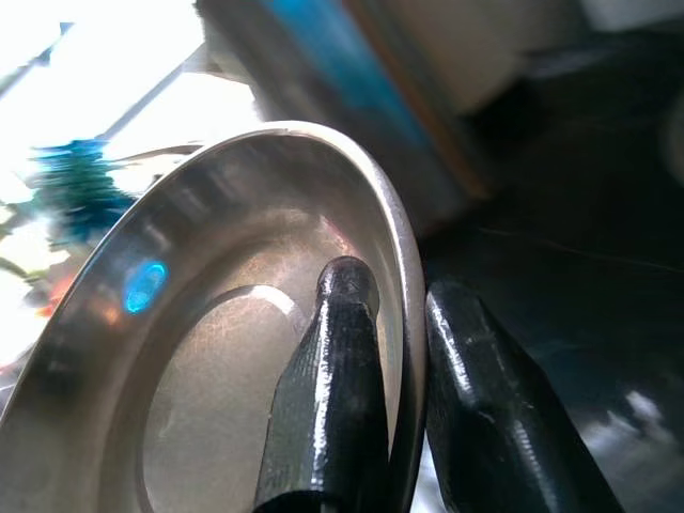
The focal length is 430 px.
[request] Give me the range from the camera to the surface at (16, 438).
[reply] Roughly 171 mm from the viewpoint.
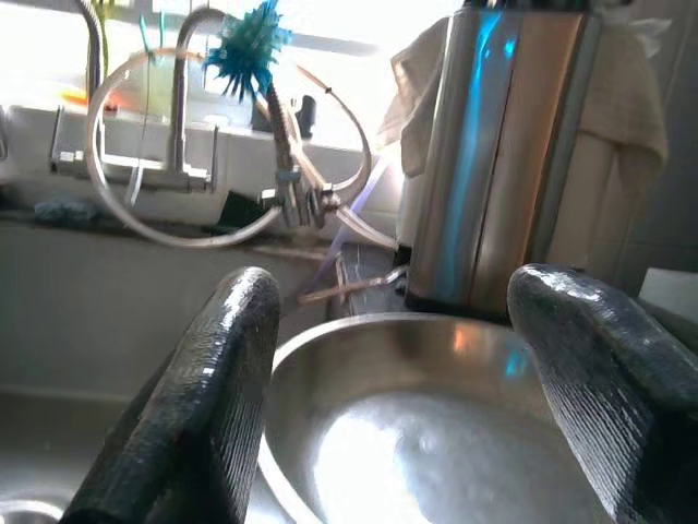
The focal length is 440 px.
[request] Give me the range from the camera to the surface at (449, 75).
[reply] Roughly 351 mm from the viewpoint.
